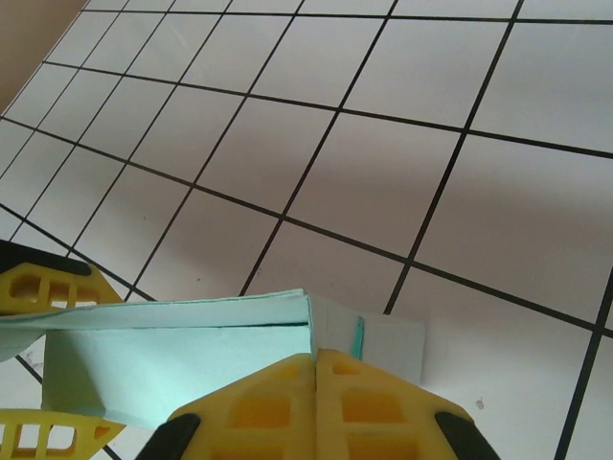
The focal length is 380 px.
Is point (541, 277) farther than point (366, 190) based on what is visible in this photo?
No

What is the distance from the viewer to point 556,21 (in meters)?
0.263

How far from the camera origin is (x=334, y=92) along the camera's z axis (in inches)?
12.38

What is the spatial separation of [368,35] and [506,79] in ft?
0.409

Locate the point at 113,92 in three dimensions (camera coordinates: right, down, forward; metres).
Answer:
(-0.228, -0.168, 0.444)

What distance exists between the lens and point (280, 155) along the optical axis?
1.014 feet

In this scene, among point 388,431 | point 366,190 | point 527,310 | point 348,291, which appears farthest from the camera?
point 366,190

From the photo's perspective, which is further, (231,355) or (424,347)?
(424,347)

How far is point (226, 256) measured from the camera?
0.949ft

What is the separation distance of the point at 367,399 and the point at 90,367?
130 mm

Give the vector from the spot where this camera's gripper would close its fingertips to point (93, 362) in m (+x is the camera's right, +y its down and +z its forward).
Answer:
(-0.088, 0.017, 0.058)

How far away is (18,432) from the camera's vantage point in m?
0.134

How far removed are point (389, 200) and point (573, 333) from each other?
0.127 metres

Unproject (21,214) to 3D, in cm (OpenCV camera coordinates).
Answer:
(-31.6, -2.2, 41.6)

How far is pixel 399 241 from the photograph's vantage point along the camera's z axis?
0.243m

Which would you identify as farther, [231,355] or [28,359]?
[28,359]

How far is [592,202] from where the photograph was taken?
210 millimetres

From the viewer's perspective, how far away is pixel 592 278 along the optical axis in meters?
0.196

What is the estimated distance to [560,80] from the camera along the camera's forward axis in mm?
245

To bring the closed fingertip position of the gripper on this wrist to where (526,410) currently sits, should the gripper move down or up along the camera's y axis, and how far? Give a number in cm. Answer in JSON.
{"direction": "down", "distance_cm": 5.3}

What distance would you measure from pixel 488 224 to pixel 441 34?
166 mm

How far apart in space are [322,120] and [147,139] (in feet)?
0.623

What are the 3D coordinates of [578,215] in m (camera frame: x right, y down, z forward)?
(0.153, -0.011, 0.210)

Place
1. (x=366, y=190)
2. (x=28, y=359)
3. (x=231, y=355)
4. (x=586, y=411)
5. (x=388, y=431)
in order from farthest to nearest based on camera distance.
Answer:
(x=28, y=359)
(x=366, y=190)
(x=586, y=411)
(x=231, y=355)
(x=388, y=431)

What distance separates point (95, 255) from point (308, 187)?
0.212m

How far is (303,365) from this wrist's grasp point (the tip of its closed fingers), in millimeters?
13

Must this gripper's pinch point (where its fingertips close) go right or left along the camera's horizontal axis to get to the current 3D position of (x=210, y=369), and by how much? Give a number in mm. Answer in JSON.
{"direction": "left", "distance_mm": 34}
